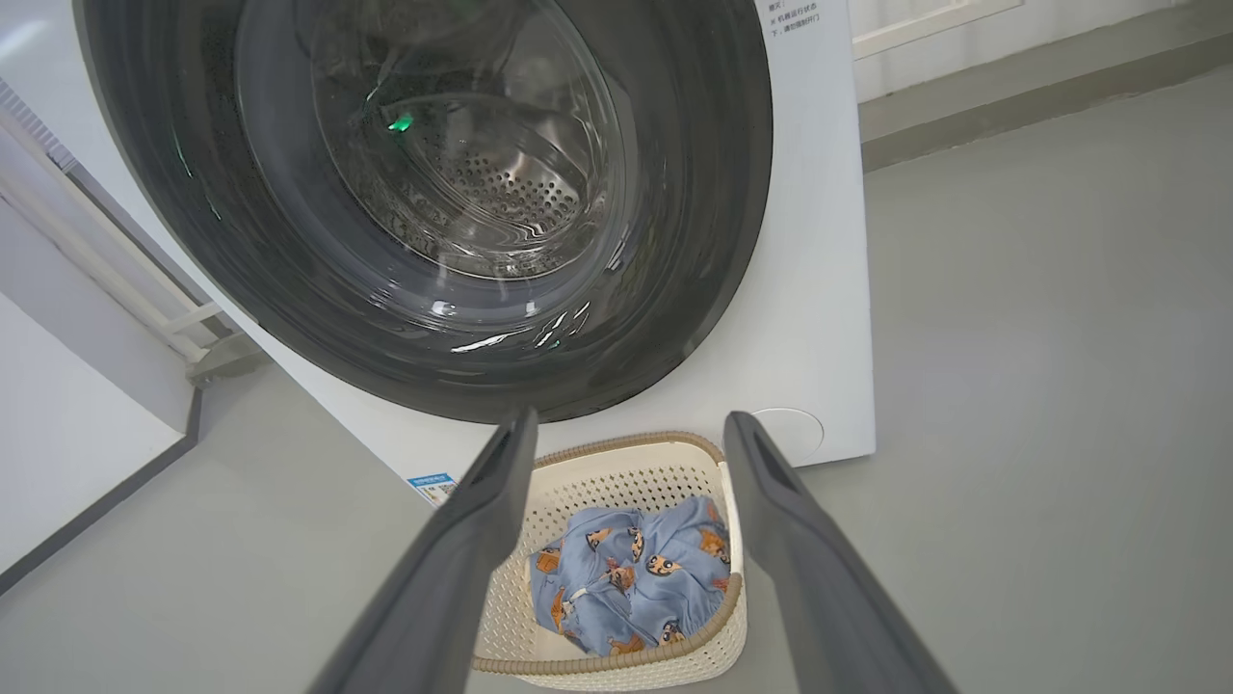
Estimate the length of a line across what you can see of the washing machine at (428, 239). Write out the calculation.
Real size ≈ 59.0 cm
Edges: (154, 239), (865, 239)
Size in the image = 865 − 154 = 711 px
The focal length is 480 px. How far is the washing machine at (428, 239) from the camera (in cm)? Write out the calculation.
Distance from the camera = focal length × real size ÷ size in the image = 480 × 59.0 ÷ 711 = 39.8 cm
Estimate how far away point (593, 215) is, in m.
0.395
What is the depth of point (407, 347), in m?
0.431
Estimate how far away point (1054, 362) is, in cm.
52.6
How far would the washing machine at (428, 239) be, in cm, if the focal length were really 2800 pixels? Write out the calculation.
Distance from the camera = focal length × real size ÷ size in the image = 2800 × 59.0 ÷ 711 = 232.3 cm
